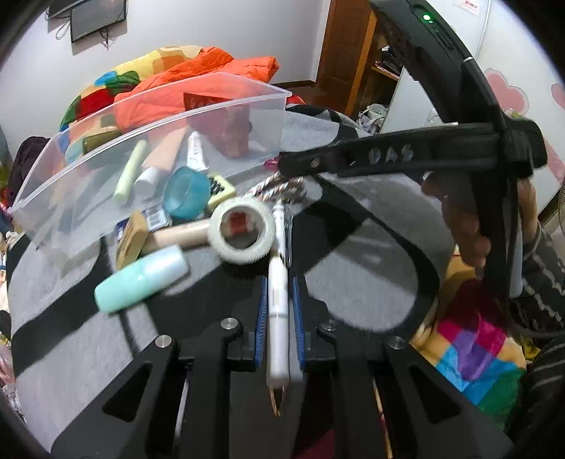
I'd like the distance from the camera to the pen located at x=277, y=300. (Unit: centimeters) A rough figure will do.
11 cm.
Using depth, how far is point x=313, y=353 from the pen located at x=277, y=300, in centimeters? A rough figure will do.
5 cm.
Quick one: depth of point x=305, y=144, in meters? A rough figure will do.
0.25 m.
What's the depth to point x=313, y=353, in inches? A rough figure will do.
3 in.
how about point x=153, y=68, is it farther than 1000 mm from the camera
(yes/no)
No.
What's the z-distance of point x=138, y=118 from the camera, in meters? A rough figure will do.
0.21 m.
